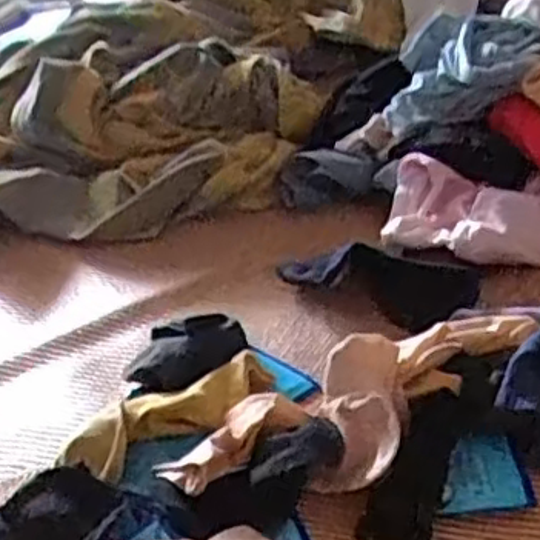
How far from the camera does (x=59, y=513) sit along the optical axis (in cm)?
59.9

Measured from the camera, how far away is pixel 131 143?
0.997 metres

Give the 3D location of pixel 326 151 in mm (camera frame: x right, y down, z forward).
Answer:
(58, -118, 919)

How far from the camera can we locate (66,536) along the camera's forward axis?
59.1 cm

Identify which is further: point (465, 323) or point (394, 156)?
point (394, 156)

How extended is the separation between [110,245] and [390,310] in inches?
11.91

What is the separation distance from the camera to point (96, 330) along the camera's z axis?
0.786 m

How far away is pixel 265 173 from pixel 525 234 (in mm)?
262

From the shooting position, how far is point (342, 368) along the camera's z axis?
615 millimetres

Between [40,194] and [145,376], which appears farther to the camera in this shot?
[40,194]

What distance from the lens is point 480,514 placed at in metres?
0.569

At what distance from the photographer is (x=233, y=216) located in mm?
908

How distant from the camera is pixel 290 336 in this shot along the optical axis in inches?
30.01

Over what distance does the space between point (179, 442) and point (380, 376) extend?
0.521 feet

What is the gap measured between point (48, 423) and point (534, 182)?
46.8cm

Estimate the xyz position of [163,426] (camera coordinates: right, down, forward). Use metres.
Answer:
(-0.078, 0.116, 0.659)

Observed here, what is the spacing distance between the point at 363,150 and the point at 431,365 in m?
0.331

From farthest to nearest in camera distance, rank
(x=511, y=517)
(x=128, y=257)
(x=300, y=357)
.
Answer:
1. (x=128, y=257)
2. (x=300, y=357)
3. (x=511, y=517)

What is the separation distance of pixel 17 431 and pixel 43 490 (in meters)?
0.109

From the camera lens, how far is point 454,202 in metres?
0.820

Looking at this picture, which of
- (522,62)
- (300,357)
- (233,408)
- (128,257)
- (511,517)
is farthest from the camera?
(128,257)

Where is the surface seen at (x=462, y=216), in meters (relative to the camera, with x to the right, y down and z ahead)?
(0.175, -0.049, 0.811)

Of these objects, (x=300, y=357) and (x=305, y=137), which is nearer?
(x=300, y=357)
